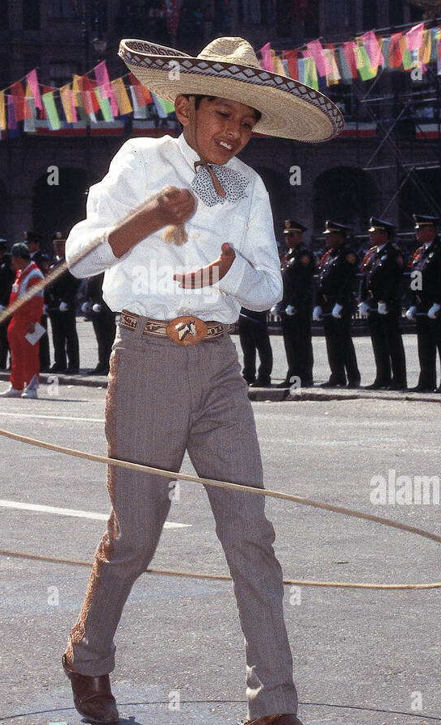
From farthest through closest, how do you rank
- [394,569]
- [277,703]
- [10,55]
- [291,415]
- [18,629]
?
[10,55] > [291,415] > [394,569] > [18,629] > [277,703]

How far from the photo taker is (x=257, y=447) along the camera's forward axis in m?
4.81

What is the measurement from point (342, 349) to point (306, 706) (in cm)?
1458

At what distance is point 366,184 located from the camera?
5871cm

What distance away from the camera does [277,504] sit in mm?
9392

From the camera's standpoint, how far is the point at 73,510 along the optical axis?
9.10 meters

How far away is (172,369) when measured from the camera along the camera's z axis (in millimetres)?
4656

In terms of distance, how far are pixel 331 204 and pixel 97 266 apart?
182 ft

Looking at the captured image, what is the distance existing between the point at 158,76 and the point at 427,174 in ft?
185

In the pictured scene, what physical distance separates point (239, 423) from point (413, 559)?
3.06 metres

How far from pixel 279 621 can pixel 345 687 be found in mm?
734

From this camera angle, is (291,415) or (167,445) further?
(291,415)

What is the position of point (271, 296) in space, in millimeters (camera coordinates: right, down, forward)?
(153, -197, 4694)

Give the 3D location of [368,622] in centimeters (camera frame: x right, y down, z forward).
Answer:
(58, 101, 619)

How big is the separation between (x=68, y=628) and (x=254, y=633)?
164 cm

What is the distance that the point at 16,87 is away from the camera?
31.0 meters

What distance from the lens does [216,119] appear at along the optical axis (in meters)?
4.76

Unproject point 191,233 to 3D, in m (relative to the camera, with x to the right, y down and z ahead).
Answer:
(-0.09, -0.38, 4.68)

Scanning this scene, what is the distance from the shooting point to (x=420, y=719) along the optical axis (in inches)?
191

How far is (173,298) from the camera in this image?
464cm

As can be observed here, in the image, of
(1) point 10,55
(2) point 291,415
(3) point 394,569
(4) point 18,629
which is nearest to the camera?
(4) point 18,629

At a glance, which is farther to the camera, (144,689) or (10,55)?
(10,55)

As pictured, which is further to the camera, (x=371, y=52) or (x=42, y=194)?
(x=42, y=194)
